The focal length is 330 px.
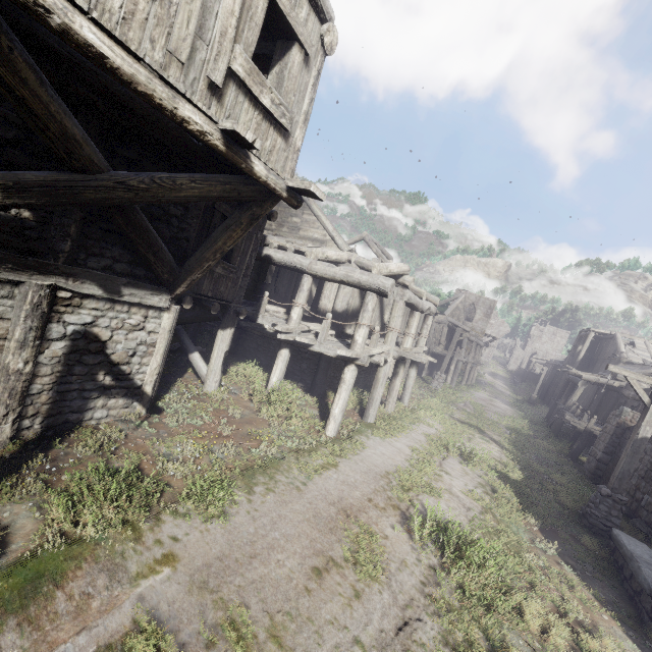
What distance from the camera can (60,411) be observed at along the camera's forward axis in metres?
5.96

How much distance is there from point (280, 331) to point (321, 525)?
613 centimetres

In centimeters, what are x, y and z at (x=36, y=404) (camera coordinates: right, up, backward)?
(-496, -135, -558)

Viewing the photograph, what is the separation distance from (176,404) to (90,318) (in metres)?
3.29

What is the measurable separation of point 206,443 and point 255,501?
1.97 metres

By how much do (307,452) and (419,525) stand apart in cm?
286

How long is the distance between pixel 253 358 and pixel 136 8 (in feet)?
38.8

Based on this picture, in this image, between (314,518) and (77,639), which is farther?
(314,518)

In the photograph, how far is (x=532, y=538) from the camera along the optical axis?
7.77m

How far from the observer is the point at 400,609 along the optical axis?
4.60m

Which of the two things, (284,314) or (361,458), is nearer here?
(361,458)

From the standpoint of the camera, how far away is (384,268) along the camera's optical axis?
970 centimetres

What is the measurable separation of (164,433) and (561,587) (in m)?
8.56

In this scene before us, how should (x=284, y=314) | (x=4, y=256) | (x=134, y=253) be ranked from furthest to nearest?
(x=284, y=314)
(x=134, y=253)
(x=4, y=256)

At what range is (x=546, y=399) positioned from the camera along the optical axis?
140ft

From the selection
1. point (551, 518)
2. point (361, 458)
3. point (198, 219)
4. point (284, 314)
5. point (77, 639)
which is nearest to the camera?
point (77, 639)

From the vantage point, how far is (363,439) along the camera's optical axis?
962 centimetres

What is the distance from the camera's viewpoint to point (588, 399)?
1095 inches

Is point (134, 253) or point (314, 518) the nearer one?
point (314, 518)

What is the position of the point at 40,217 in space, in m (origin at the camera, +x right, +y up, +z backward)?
(-4.27, 1.62, -4.87)

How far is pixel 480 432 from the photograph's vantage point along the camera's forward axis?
1527 cm

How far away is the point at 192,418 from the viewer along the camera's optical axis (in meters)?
7.97

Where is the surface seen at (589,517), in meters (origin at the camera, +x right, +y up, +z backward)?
(7.74, -5.62, -9.59)
